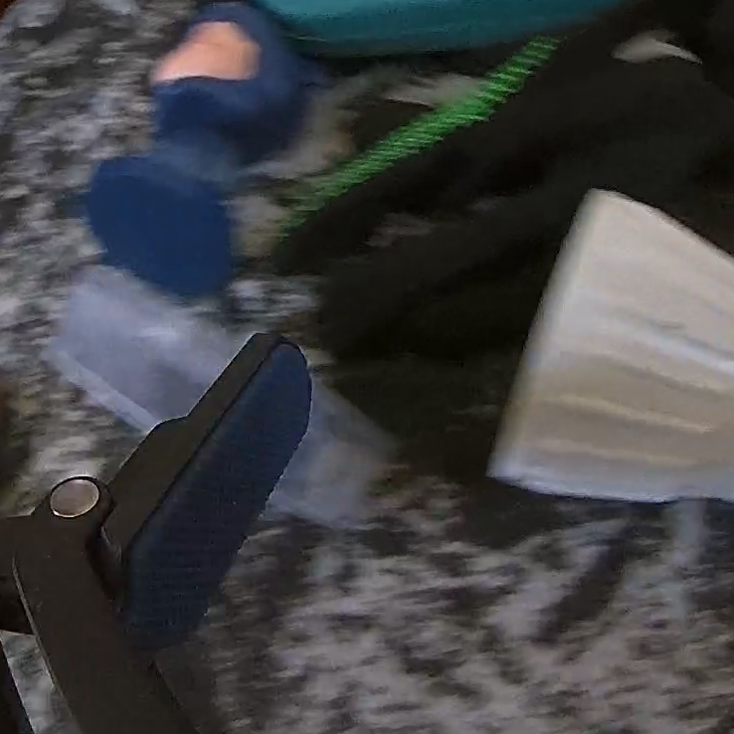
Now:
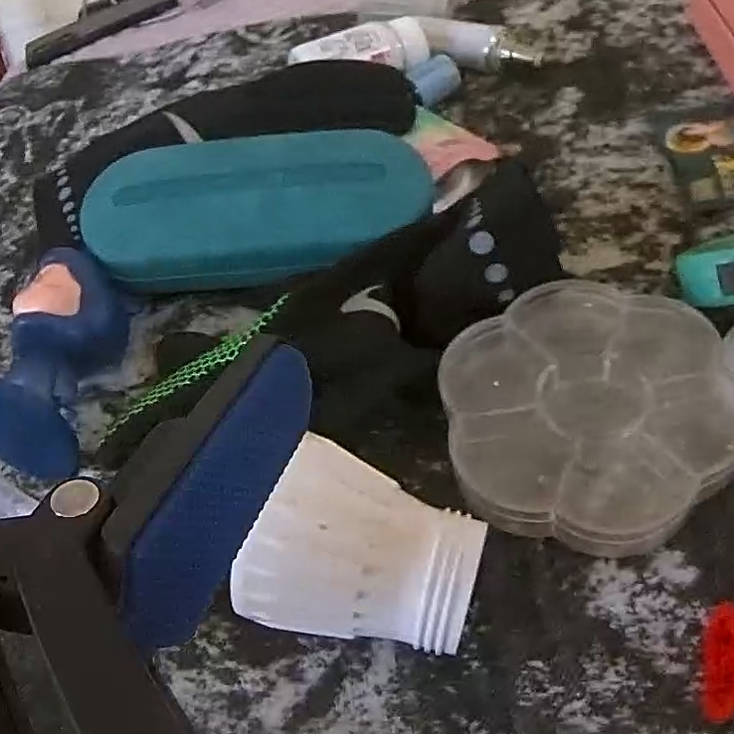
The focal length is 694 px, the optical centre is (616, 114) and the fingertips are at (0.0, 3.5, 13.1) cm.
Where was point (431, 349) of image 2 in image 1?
out of view
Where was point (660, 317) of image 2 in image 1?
out of view
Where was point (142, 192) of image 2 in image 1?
out of view
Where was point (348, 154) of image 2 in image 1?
out of view
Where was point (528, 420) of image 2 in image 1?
out of view
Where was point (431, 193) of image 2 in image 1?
out of view
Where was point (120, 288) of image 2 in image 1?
[301, 52]
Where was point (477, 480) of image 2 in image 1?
out of view
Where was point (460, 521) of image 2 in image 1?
out of view
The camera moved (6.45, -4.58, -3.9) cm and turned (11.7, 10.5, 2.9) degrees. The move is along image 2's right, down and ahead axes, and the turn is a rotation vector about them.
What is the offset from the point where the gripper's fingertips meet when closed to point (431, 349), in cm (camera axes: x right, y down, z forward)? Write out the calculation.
Match in image 1: out of view, so can't triangulate
Depth by eye ≈ 21.9 cm
Right of the camera ≈ -6.3 cm
Down from the camera ≈ 7.9 cm
From the fingertips = (right, down, depth) - fingertips = (-6.3, 7.9, 21.9) - (0.0, 3.5, 13.1) = (-6.3, 4.4, 8.8) cm
Between the fingers? no
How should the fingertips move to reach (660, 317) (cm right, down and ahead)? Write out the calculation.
Match in image 1: out of view, so can't triangulate
Depth by eye ≈ 23.5 cm
Right of the camera ≈ 1.6 cm
Down from the camera ≈ 7.1 cm
From the fingertips = (right, down, depth) - fingertips = (1.6, 7.1, 23.5) - (0.0, 3.5, 13.1) = (1.6, 3.6, 10.4) cm
Between the fingers? no
